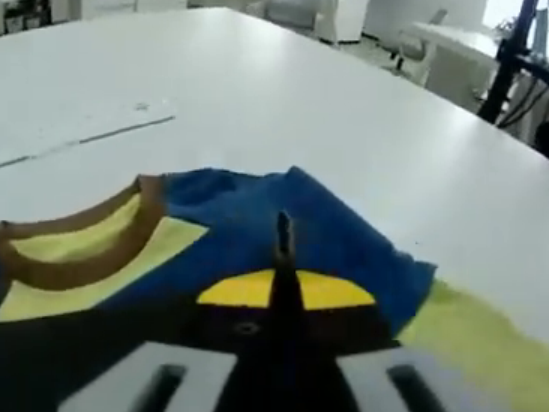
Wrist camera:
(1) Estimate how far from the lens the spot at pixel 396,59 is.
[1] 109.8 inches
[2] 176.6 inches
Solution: 1
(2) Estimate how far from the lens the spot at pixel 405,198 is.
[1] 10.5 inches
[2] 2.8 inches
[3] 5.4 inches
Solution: 1
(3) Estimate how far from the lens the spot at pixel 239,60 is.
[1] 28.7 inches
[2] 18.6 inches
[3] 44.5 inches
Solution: 2
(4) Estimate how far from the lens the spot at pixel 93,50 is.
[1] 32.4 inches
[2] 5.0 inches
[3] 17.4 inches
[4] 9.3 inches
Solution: 3
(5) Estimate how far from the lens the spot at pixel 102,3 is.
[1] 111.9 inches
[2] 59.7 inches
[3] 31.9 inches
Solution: 2
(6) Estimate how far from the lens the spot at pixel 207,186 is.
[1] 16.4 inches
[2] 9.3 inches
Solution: 2
